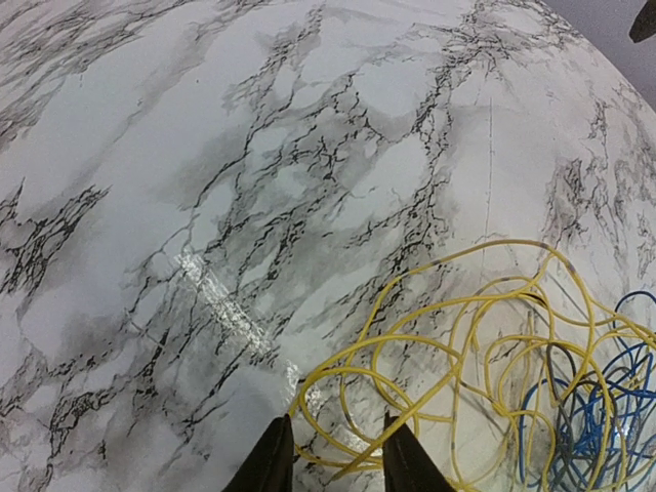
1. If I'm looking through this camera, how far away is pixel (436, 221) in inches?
6.4 inches
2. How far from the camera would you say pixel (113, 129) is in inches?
5.8 inches
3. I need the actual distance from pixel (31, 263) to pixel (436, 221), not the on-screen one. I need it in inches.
7.7 inches
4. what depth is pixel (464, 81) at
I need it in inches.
8.3 inches
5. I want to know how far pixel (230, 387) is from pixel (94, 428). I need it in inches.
2.4 inches
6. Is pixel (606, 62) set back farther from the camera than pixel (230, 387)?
yes
